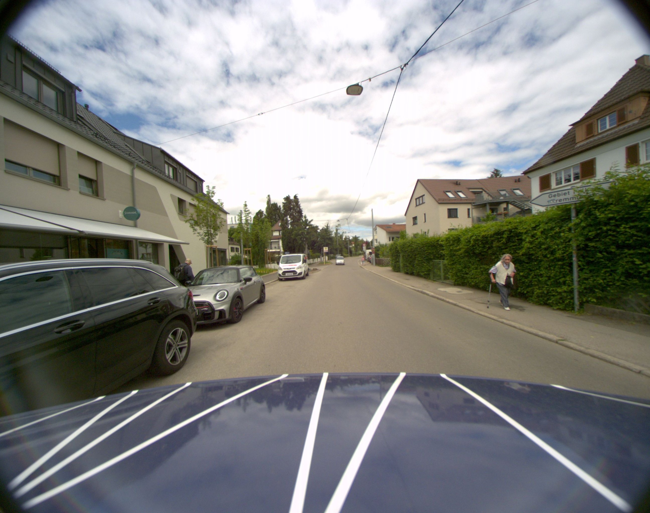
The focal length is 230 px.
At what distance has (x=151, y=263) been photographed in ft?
48.5

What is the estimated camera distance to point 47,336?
1.86m

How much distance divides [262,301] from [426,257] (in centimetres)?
997

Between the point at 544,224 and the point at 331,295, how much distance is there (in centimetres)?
718

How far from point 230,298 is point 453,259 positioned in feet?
31.7

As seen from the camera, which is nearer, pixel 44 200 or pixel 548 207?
pixel 548 207

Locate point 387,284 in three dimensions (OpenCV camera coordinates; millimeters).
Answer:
(3705, 1537, 13759)

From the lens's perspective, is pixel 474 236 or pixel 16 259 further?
pixel 16 259

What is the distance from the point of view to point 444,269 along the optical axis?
13.3 meters

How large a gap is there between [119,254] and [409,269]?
17.2 meters

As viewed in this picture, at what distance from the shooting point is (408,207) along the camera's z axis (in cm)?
3911

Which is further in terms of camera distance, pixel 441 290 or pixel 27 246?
pixel 27 246

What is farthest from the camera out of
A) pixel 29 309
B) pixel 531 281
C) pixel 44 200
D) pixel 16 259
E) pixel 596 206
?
pixel 16 259

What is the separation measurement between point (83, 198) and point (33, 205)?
194cm

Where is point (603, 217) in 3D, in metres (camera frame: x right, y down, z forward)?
(5.79, -0.87, 4.77)

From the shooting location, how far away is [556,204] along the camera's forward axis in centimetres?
549

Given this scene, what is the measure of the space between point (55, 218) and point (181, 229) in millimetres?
8725

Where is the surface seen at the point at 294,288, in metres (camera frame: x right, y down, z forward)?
(-1.74, 1.64, 12.52)

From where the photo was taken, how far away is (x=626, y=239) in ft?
14.7

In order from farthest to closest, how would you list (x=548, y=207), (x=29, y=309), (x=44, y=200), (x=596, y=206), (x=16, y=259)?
(x=16, y=259) → (x=44, y=200) → (x=548, y=207) → (x=596, y=206) → (x=29, y=309)

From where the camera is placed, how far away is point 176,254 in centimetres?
1711

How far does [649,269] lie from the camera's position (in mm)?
4256

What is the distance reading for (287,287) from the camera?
13.3 meters
